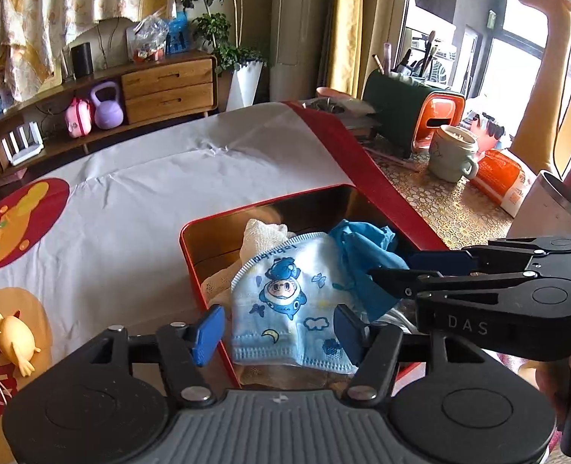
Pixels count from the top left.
Euclidean the orange packet seen at (502, 179)–the pale green mug seen at (453, 153) (cm) = 12
the orange-and-green holder seen at (415, 108) distance to camera (cm) = 41
the white knitted cloth seen at (260, 232) z-depth (cm) = 23
true distance the spot at pixel (487, 62) to the cartoon-print face mask seen at (282, 293) (cm) = 313
measured depth of the blue glove seen at (362, 251) (cm) = 20
camera-to-spot at pixel (408, 35) distance (cm) = 129
3D distance between the spot at pixel (159, 244) and the spot at pixel (364, 265) (cm) = 22
